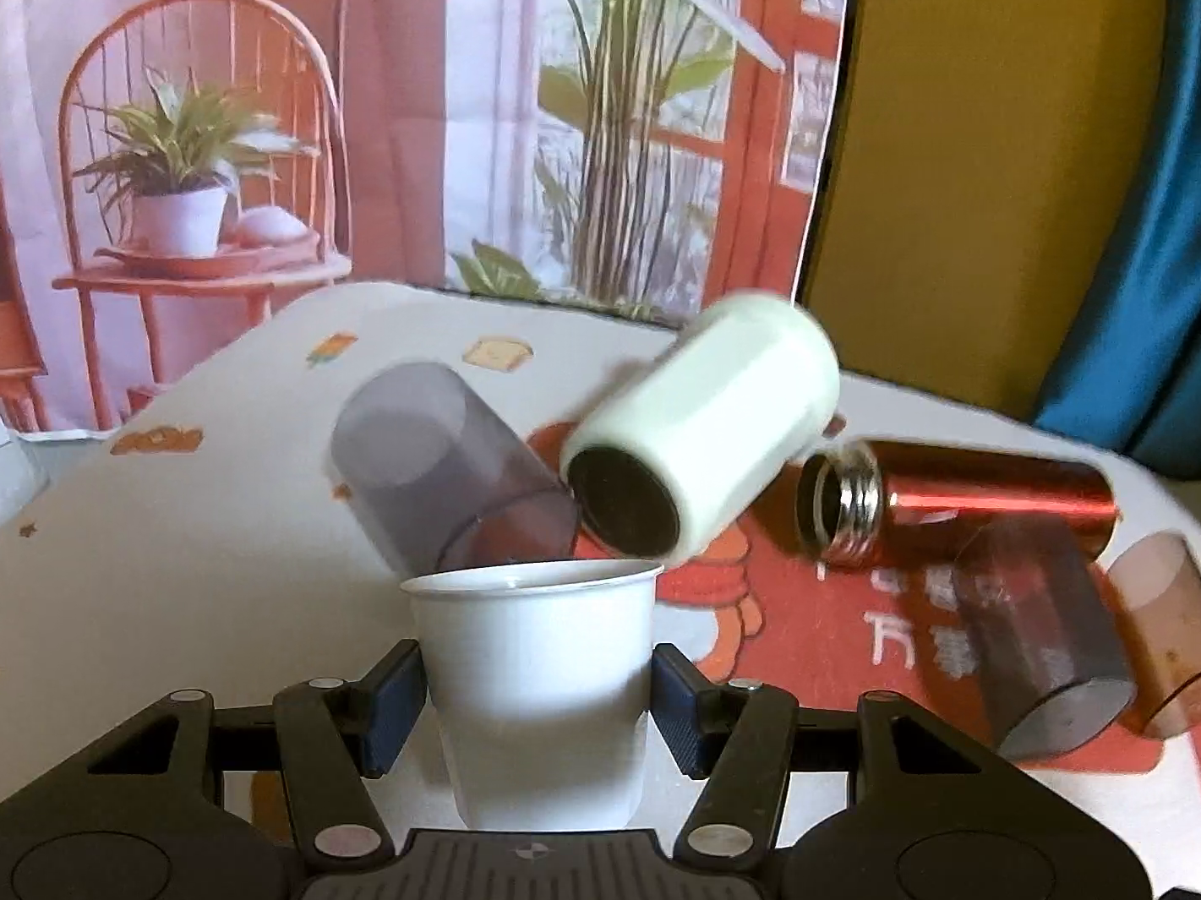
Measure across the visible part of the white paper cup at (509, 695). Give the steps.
Real span ≈ 4.6 cm
Endpoints: (431, 697), (647, 694)
Apparent span = √((647 - 431)² + (697 - 694)²) = 216 px
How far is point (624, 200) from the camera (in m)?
0.590
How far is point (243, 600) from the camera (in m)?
0.242
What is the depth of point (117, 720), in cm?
19.0
